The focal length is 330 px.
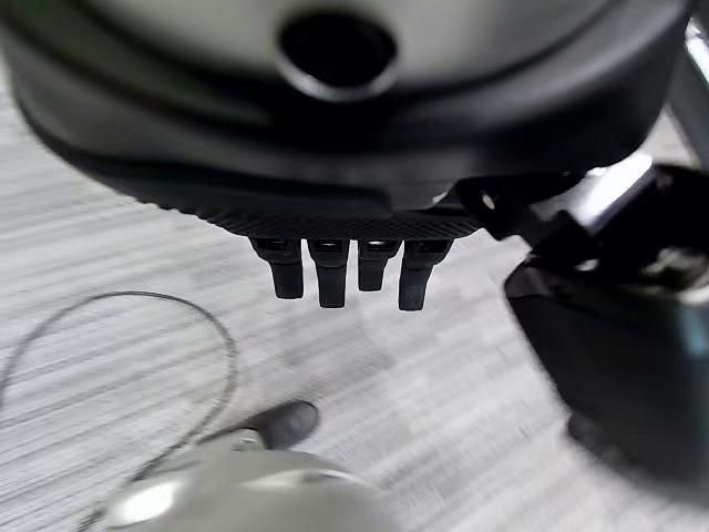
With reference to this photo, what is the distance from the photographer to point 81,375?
1.646 feet

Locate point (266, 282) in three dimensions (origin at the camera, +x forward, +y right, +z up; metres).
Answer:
(0.612, -0.191, -0.005)

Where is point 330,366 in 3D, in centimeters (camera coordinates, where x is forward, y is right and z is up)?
(60.2, -7.3, -15.6)

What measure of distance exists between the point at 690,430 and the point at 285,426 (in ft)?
1.73

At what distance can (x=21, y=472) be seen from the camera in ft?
1.49

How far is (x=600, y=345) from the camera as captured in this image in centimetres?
8.0

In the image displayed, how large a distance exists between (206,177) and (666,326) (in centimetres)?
9.5

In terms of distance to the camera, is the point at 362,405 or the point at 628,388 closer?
the point at 628,388

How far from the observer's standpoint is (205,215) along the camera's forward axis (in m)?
0.08

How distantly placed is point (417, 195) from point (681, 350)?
0.06 meters

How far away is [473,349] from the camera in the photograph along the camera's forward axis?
702mm

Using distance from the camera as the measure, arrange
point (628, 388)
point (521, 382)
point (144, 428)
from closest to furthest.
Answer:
point (628, 388)
point (144, 428)
point (521, 382)

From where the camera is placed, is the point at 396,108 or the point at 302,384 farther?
the point at 302,384

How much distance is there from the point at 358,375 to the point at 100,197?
1.792 ft

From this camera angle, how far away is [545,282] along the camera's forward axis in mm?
75

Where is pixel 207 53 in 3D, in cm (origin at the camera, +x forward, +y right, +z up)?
(4.5, -2.2, 3.0)

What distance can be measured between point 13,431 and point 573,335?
70.2 cm

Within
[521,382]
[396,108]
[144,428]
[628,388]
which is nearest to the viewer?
[396,108]

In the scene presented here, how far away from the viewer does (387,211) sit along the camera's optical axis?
73 mm

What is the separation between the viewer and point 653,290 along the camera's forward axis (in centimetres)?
6.8

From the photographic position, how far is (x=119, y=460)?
1.597 ft

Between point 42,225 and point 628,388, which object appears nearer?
point 628,388

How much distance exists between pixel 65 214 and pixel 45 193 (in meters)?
0.05
